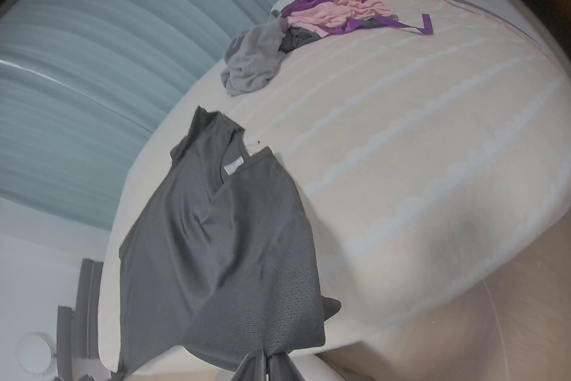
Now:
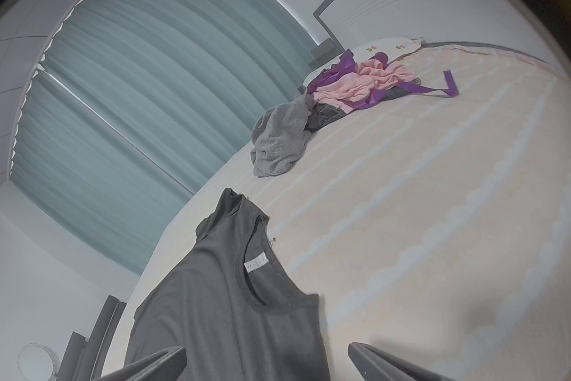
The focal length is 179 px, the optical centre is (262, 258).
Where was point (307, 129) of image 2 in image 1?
[281, 50]
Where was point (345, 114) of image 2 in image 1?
[320, 37]
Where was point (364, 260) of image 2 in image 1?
[341, 144]
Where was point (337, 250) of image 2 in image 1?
[318, 140]
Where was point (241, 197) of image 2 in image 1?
[217, 113]
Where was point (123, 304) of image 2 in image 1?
[100, 263]
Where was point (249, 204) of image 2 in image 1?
[225, 119]
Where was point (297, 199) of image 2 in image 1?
[277, 108]
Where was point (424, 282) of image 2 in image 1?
[389, 154]
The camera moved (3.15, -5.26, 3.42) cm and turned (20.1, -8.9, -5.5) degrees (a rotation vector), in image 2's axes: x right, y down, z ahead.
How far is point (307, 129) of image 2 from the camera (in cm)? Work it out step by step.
In image 1: (281, 50)
Lens distortion: too large to triangulate
Estimated depth ≈ 37.9 cm
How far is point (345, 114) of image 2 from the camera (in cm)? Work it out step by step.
In image 1: (320, 37)
Lens distortion: too large to triangulate
Estimated depth ≈ 32.6 cm
